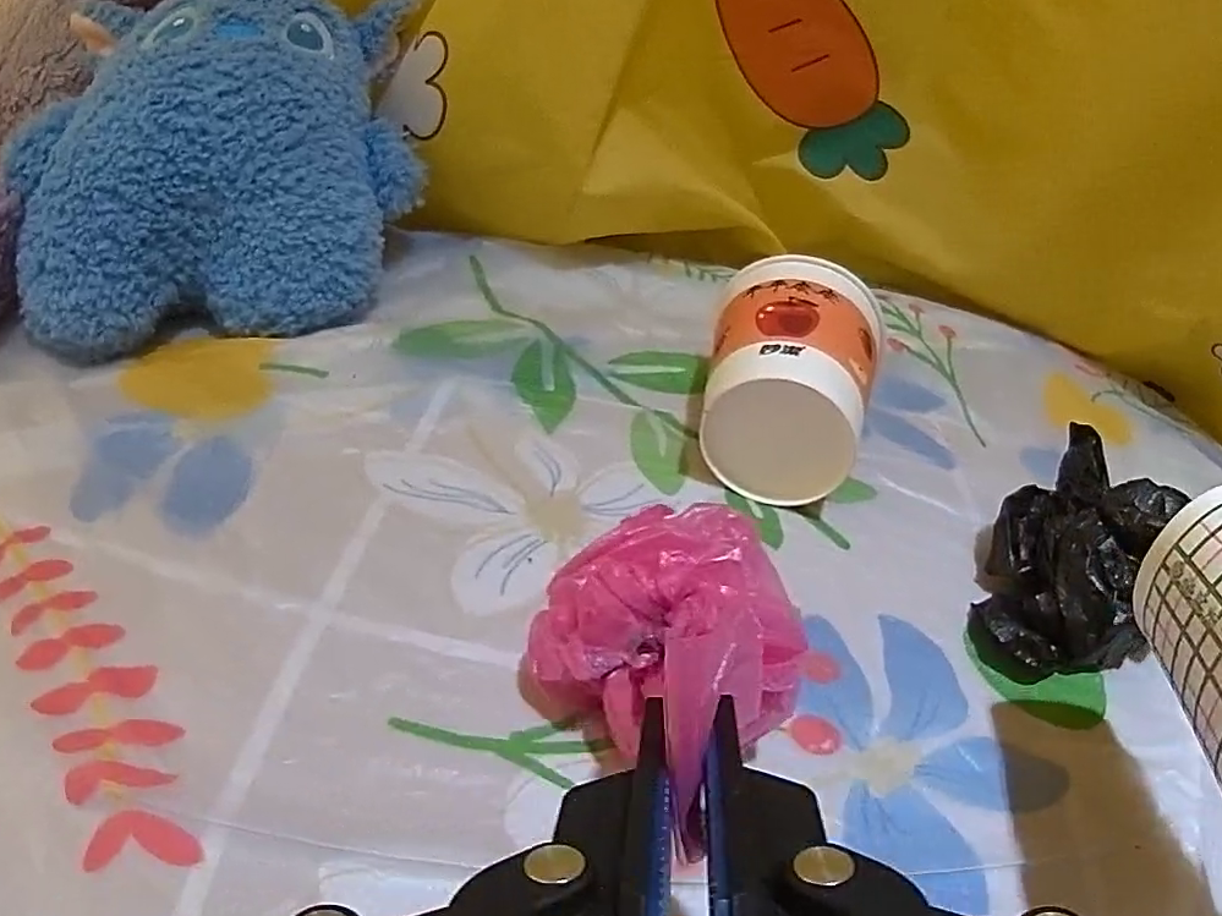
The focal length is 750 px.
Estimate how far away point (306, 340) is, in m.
0.261
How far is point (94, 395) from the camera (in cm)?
20.4
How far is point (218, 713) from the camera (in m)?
0.145
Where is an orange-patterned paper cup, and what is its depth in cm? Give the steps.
Position in the image: (796, 347)
Edges: (711, 362), (866, 398)
Size in the image = √((866 − 711)² + (398 − 362)²) = 159 px
True size ≈ 5.4 cm
Distance = focal length × true size / size in the image = 750 × 5.4 / 159 = 25.5 cm
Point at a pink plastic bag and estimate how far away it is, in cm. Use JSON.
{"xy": [674, 607], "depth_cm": 14.9}
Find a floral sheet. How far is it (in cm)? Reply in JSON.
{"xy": [103, 674], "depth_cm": 13.9}
